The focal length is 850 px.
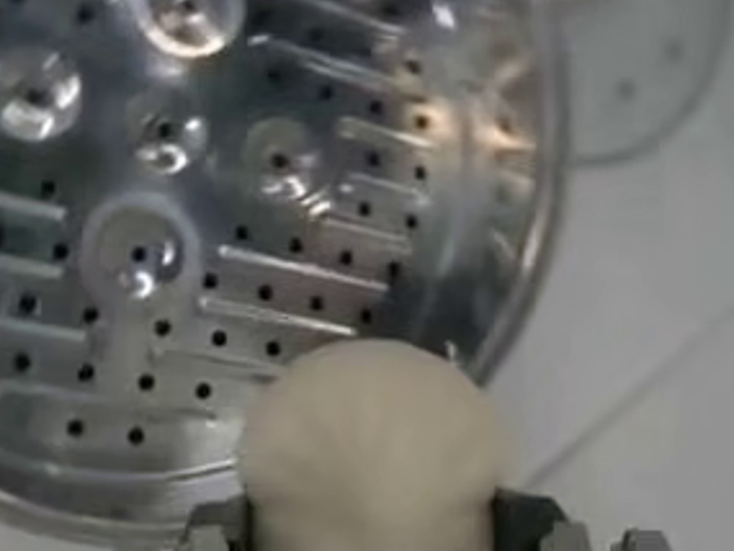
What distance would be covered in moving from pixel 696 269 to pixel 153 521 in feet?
1.67

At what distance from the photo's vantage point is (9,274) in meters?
0.32

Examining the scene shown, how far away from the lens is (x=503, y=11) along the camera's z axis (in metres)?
0.35

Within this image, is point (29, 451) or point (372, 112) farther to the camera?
point (372, 112)

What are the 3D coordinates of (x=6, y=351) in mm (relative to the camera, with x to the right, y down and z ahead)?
(-140, 29, 323)

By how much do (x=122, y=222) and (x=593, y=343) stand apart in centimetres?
39.0

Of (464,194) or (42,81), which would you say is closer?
(42,81)

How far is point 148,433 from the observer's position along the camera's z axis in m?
0.35

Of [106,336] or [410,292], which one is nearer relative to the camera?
[106,336]

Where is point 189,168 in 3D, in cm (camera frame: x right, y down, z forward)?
(-7.3, -4.4, 34.9)

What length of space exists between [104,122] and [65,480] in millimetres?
140

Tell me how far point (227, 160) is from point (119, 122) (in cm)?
4.6

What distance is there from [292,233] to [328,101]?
0.193ft

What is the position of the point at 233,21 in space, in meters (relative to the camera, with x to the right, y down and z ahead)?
(-0.056, -0.105, 0.356)

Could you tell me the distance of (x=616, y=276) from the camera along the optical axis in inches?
24.69

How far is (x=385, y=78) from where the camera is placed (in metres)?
0.38

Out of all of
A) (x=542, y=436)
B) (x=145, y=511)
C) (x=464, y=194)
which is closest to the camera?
(x=145, y=511)

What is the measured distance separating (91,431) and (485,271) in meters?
0.17

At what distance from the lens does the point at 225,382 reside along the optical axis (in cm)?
35.6

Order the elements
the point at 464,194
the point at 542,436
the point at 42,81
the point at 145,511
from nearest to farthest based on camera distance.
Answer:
1. the point at 145,511
2. the point at 42,81
3. the point at 464,194
4. the point at 542,436

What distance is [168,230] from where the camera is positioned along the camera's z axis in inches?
13.64

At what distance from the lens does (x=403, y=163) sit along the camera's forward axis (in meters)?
0.38

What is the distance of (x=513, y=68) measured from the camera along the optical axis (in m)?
0.35
